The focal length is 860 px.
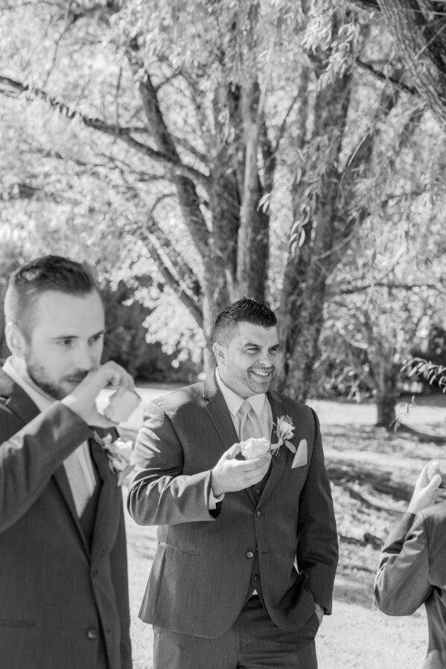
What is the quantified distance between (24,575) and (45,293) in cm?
72

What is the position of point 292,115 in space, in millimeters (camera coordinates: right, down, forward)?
(808, -2523, 9928)

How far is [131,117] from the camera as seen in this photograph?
1008 centimetres

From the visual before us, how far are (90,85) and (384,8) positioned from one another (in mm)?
6574

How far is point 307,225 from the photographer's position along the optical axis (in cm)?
893

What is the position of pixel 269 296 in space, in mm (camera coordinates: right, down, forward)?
(725, -593, 13290)

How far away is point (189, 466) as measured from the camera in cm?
329

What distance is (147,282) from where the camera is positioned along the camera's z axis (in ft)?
61.8

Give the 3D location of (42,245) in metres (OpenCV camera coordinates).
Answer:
(-2.54, -1.25, 12.05)

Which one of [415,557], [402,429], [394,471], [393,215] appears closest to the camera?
[415,557]

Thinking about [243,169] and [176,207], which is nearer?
[243,169]

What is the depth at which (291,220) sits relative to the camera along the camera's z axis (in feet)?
31.1

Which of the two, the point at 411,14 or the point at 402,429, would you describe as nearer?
the point at 411,14

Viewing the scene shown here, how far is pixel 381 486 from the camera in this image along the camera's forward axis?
534 inches

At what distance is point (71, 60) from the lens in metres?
10.1

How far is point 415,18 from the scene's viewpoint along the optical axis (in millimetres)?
4733

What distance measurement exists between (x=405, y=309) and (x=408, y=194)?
804cm

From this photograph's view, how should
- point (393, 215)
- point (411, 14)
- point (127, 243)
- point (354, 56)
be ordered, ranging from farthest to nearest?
point (127, 243) → point (393, 215) → point (354, 56) → point (411, 14)

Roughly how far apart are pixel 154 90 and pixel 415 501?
746cm

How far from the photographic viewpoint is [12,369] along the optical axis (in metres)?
2.31

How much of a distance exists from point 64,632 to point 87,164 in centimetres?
892

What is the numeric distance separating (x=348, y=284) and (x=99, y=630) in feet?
34.0

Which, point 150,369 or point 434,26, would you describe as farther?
point 150,369
